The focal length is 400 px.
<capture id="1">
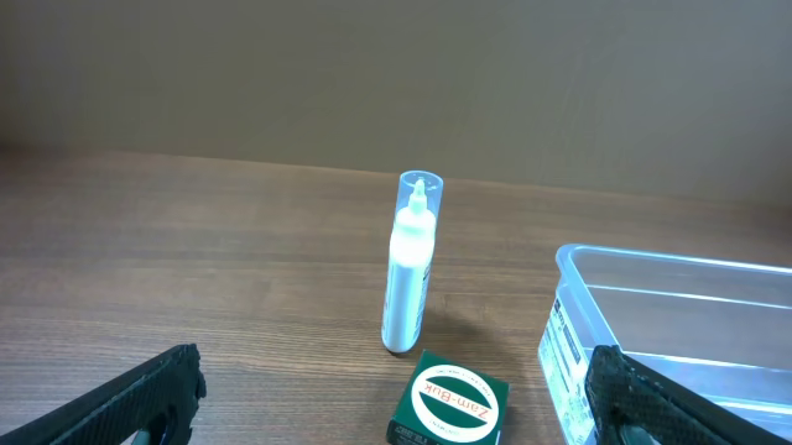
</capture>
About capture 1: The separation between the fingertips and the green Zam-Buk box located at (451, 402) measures 18.4 cm.
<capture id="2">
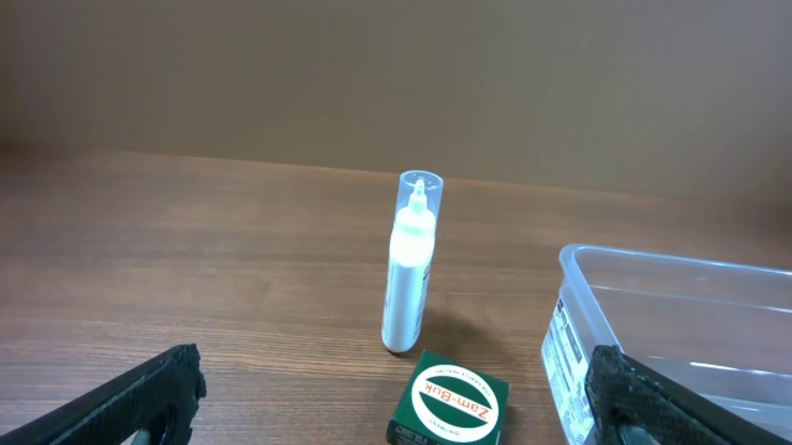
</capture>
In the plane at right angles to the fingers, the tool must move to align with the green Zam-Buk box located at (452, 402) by 3.6 cm right and 14.4 cm down.
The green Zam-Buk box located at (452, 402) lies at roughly 25.7 cm from the camera.
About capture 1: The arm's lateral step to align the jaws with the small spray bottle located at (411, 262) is 1.0 cm right.
